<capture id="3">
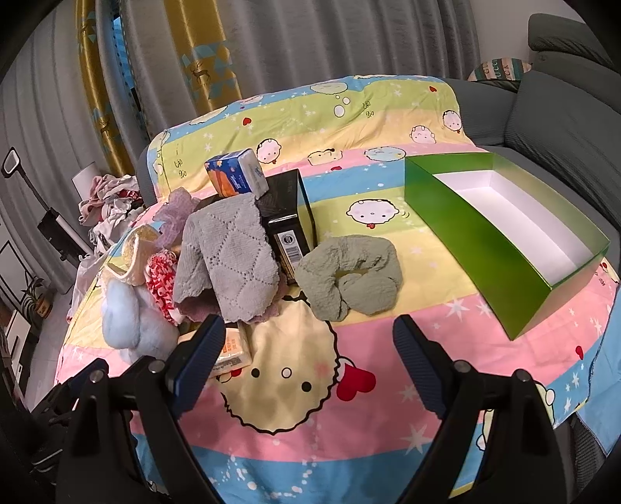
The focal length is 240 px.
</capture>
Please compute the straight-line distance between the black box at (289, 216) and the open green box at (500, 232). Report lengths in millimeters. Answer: Straight line: 185 millimetres.
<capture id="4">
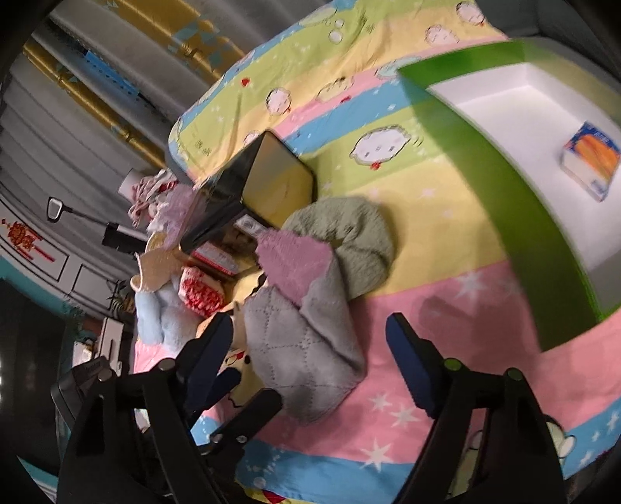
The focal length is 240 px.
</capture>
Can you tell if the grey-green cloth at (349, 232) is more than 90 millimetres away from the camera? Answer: Yes
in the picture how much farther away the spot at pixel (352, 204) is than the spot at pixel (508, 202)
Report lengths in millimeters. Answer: 76 millimetres.
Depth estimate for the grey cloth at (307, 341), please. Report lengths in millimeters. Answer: About 159 millimetres from the camera.
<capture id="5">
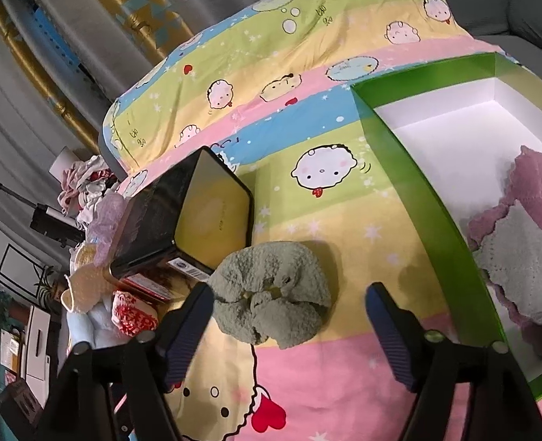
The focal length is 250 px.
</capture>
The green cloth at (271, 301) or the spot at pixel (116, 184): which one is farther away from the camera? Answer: That's the spot at pixel (116, 184).
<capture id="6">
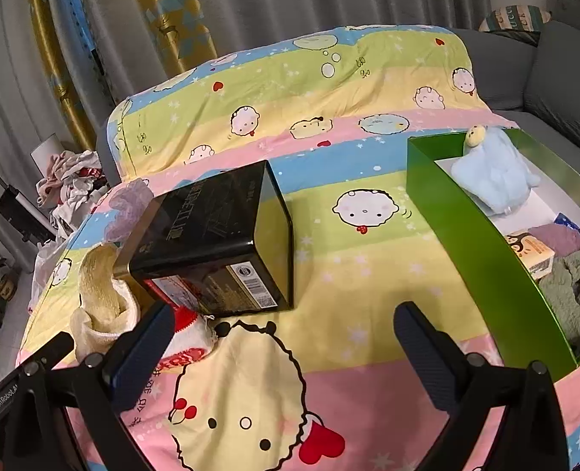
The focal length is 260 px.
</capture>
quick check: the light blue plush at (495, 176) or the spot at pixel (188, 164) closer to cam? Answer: The light blue plush at (495, 176), it seems.
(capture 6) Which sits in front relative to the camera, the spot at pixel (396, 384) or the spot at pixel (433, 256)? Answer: I'd say the spot at pixel (396, 384).
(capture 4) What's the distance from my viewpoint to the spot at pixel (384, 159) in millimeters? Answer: I'd say 240 millimetres.
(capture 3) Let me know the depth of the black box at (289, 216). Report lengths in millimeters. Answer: Depth: 205 millimetres.
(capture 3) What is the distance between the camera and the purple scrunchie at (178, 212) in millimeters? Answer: Estimated at 253 millimetres.
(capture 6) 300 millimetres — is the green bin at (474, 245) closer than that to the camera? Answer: Yes
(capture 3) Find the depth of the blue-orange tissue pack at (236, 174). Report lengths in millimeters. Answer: It's about 224 millimetres away.
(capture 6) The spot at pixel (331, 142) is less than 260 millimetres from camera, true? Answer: No
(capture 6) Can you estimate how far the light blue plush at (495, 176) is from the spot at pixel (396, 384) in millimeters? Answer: My estimate is 218 millimetres.
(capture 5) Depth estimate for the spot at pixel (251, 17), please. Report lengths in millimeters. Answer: It's roughly 431 millimetres from the lens.
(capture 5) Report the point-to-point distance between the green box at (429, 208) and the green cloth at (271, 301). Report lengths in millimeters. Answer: Roughly 120 millimetres.
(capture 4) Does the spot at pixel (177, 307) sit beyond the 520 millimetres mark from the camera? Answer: No
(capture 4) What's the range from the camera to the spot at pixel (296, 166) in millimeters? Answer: It's 265 millimetres away.
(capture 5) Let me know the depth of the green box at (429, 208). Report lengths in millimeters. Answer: The depth is 121 millimetres.
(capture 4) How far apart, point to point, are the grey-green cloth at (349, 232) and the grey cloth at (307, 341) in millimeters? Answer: Around 83 millimetres, point to point.
